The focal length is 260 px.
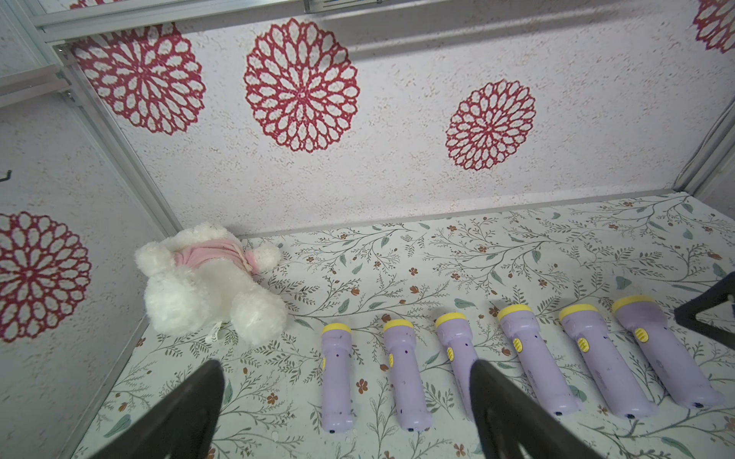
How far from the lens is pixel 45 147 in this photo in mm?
388

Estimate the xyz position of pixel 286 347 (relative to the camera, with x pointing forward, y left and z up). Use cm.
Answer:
(41.2, 10.2, -18.1)

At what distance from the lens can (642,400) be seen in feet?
0.94

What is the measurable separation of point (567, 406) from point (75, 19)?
0.83 m

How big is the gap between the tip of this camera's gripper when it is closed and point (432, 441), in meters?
0.30

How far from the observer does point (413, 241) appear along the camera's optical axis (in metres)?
0.54

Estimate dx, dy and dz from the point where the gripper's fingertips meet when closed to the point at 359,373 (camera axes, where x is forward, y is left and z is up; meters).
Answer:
(0.276, -0.013, -0.147)

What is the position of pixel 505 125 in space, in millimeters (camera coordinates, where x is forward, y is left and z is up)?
(498, -302, 185)

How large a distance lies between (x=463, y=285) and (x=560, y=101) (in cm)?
36.9

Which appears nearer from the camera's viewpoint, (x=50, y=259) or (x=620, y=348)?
(x=620, y=348)

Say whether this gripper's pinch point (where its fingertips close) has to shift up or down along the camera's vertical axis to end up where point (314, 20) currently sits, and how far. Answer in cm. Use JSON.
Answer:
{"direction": "up", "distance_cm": 35.6}

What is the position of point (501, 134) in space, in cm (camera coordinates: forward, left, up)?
(51.0, -30.0, 17.3)

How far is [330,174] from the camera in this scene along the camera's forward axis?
57.2cm

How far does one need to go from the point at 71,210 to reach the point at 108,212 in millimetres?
60

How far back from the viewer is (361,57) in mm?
434

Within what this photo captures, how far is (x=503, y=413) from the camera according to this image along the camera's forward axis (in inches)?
3.06

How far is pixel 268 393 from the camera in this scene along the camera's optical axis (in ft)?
1.20

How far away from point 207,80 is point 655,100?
81.9 cm

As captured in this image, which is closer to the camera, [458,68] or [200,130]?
[458,68]

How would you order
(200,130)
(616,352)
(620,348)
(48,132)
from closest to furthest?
(616,352) → (620,348) → (48,132) → (200,130)

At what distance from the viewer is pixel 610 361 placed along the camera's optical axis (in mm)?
317

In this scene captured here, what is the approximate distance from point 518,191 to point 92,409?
867 mm

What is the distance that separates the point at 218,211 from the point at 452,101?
567 millimetres

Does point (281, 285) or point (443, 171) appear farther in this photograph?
point (443, 171)

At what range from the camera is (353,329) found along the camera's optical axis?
42.1 centimetres

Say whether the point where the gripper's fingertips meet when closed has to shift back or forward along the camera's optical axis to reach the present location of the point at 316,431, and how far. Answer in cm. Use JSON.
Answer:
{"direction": "forward", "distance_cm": 23.3}

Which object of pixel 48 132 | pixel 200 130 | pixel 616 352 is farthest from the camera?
pixel 200 130
